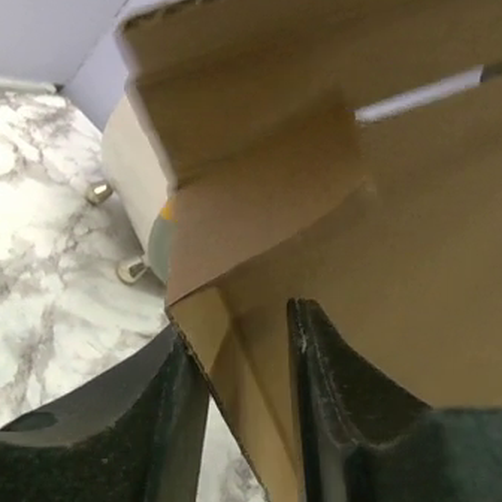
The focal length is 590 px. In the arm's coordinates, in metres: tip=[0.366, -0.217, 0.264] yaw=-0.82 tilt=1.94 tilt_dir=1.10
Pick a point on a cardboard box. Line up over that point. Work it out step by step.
Cardboard box: pixel (450, 280)
Where the gripper would land: (240, 322)
Offset right in the image ≈ 0.060 m
Offset up in the image ≈ 0.049 m
Image right, in the arm's axes = (cos(yaw), sin(yaw)) = (cos(-0.82), sin(-0.82)) = (0.682, -0.731)
Image up, in the arm's axes = (-sin(yaw), cos(yaw)) = (0.731, 0.682)
Move = offset right · image right + offset up · image up = 0.060 · (0.682, -0.731) + 0.049 · (0.731, 0.682) = (0.077, -0.010) m
Goal = tip + move = (0.366, -0.217) + (0.077, -0.010) = (0.443, -0.227) m
Distance to move = √(0.077² + (-0.010)²) = 0.078 m
Lined up before moving (within 0.02 m)? 0.078 ≥ 0.02, so no
